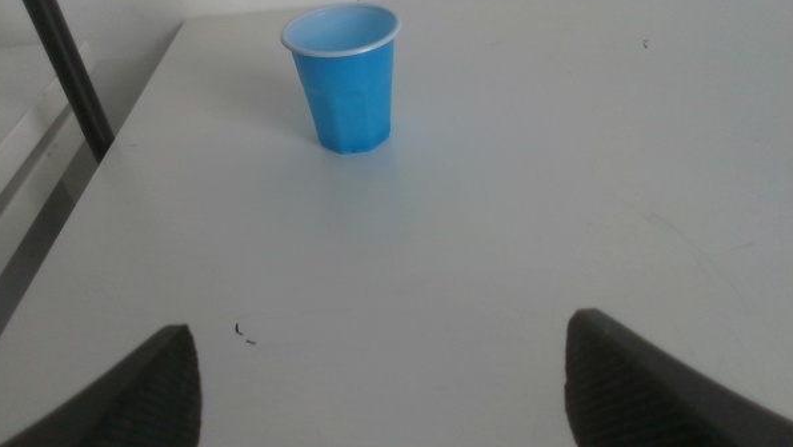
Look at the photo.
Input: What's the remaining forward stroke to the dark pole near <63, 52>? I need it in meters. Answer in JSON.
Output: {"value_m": 0.327}
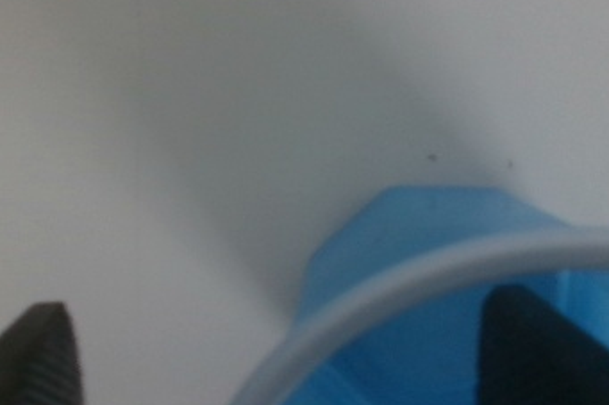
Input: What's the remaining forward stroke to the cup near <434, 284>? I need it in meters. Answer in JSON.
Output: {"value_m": 0.032}
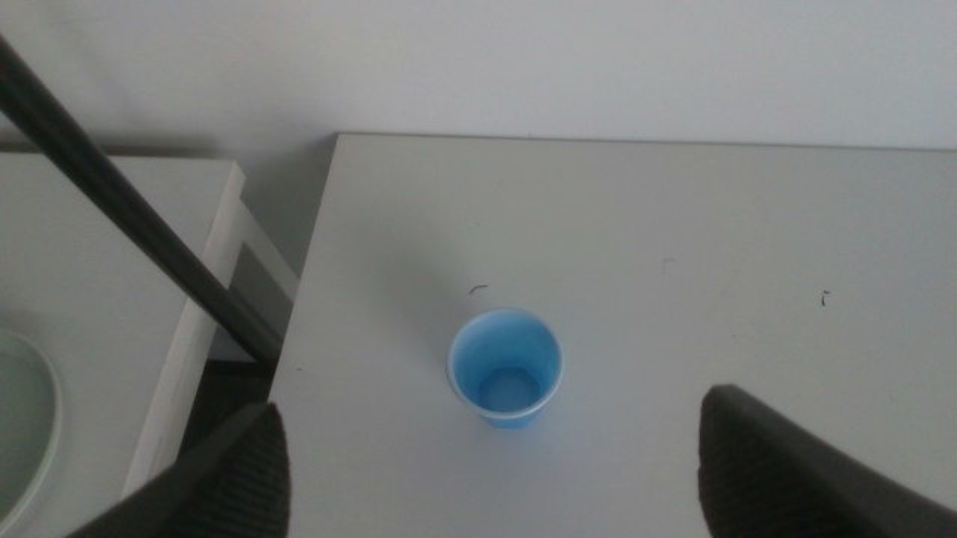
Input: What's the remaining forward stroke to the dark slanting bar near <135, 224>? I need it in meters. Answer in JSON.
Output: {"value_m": 0.247}
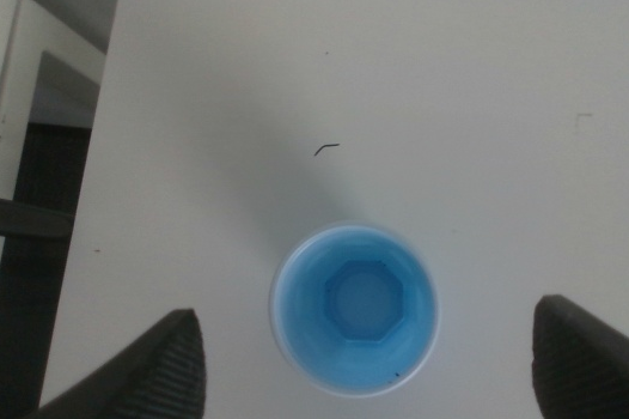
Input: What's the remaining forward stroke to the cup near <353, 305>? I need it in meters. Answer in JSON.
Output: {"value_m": 0.166}
